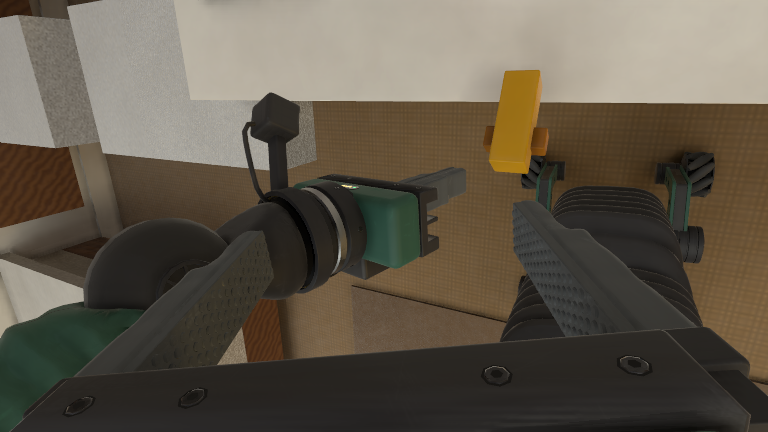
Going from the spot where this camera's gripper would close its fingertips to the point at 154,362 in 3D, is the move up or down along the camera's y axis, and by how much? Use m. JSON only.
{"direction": "down", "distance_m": 0.026}

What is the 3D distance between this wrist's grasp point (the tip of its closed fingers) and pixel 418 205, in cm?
9.5

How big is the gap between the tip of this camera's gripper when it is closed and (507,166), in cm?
25.2

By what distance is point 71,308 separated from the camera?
0.613 ft

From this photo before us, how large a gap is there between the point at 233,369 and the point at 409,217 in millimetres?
199

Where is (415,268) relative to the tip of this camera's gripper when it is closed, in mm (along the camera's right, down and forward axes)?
(126, 201, 1479)

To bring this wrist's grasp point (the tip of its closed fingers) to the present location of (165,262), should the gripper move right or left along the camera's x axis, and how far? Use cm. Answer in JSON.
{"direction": "left", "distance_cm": 10.1}

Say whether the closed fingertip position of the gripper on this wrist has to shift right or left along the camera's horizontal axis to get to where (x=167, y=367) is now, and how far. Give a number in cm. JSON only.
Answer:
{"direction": "left", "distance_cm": 6.0}

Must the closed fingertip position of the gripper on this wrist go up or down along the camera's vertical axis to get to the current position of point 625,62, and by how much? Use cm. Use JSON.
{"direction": "up", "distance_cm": 16.7}

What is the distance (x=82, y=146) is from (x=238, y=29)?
2243mm

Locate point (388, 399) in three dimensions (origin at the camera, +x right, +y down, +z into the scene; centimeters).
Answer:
(0.1, 2.8, 6.3)

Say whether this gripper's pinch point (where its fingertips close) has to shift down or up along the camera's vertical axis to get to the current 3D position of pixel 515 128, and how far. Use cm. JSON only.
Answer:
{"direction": "up", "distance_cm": 9.5}

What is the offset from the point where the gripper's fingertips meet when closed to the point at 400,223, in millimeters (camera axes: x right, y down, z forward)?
(9, -7, 76)

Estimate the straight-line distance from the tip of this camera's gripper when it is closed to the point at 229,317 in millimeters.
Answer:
73

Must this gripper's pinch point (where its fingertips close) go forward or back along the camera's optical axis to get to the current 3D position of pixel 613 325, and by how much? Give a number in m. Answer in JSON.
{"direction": "back", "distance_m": 0.095}

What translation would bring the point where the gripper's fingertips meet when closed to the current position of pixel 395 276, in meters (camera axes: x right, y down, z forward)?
(0.046, 0.242, 1.537)

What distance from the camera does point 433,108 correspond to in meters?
1.431

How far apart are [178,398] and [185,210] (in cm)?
240.6

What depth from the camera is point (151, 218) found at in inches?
94.72

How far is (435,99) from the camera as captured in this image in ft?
1.705
